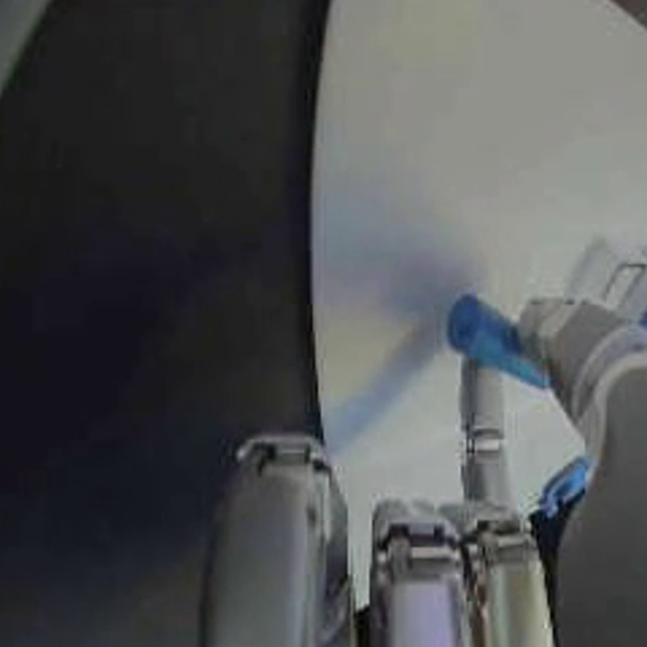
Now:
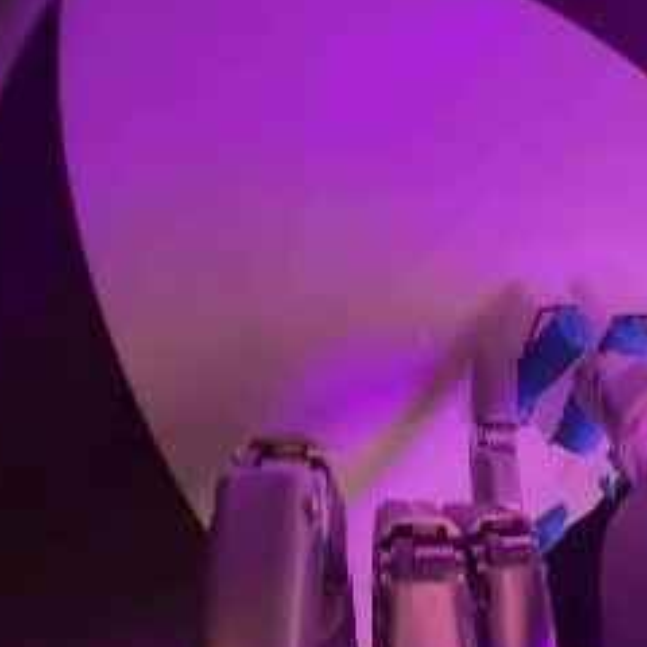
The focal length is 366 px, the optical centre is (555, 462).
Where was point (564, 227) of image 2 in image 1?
[640, 197]
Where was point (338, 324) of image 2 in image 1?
[474, 240]
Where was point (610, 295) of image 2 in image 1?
out of view
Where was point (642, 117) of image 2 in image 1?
out of view
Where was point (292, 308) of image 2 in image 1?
[447, 218]
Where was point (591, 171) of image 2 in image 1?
out of view
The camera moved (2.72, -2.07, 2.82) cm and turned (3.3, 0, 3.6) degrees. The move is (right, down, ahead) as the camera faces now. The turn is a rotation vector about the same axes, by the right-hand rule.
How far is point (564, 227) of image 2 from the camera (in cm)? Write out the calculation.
In image 1: (640, 197)
Lens distortion: too large to triangulate
Depth by eye: about 11.2 cm
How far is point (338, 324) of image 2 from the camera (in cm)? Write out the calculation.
In image 1: (474, 240)
Lens distortion: too large to triangulate
Depth by eye: about 8.3 cm
